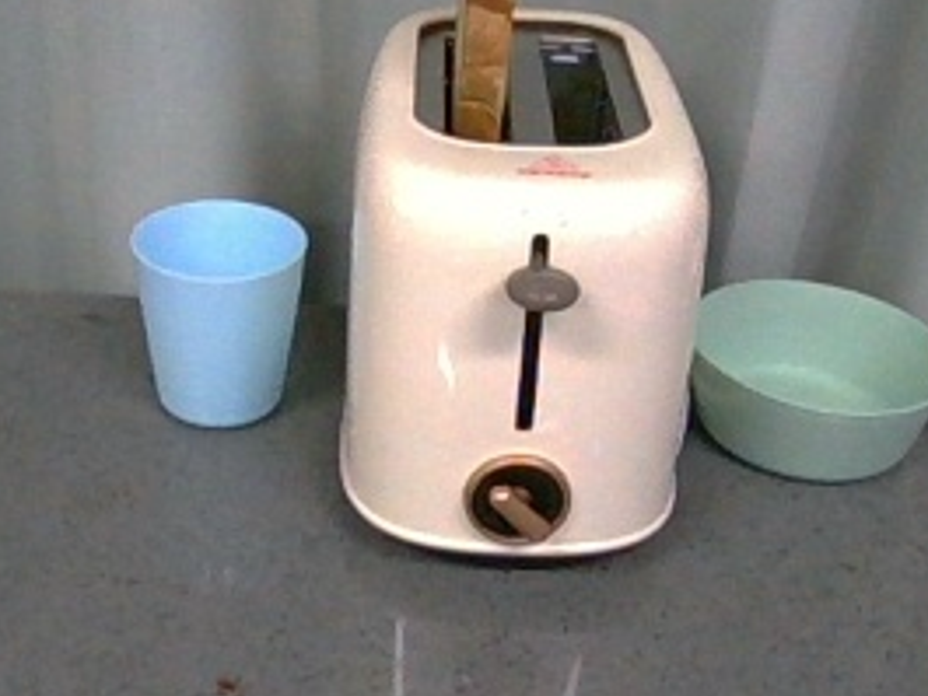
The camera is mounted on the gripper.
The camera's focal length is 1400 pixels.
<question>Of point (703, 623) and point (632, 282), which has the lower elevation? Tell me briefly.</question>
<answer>It's point (703, 623).</answer>
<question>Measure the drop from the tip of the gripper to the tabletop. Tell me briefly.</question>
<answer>The tips are 27.9 centimetres up.</answer>
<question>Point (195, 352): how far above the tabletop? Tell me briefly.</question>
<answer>Its height is 4.3 centimetres.</answer>
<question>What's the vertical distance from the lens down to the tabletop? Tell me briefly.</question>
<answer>The camera is at 35.0 centimetres.</answer>
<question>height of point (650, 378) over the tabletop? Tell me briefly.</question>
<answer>Its height is 9.3 centimetres.</answer>
